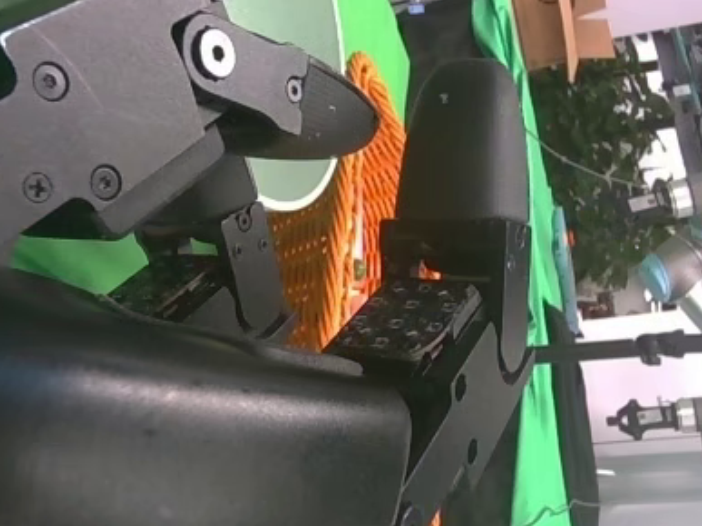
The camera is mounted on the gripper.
Query: The potted plant at (601, 131) from pixel (697, 425), distance? I need it in centimeters.
Result: 328.9 centimeters.
Query: How far do you reckon pixel (202, 477) is from pixel (320, 109)? I need it in centimeters.
Result: 8.8 centimeters.
Query: Is distance camera to the potted plant at (601, 131) smaller than 1000 centimeters?
Result: Yes.
Query: What is the distance between the camera and pixel (617, 131)? I need it in centimeters.
Result: 433.7 centimeters.
Query: So how far away from us is pixel (320, 109) in this picture? I need it in centimeters.
Result: 14.6 centimeters.
Query: Is it the case that pixel (202, 477) is closer to the camera than pixel (561, 439)?
Result: Yes.
Query: Please report the distance between the lens and pixel (697, 425). I need it in centimeters.
Result: 139.9 centimeters.
Query: What's the depth to pixel (276, 95)? I need it in centimeters.
Result: 13.3 centimeters.
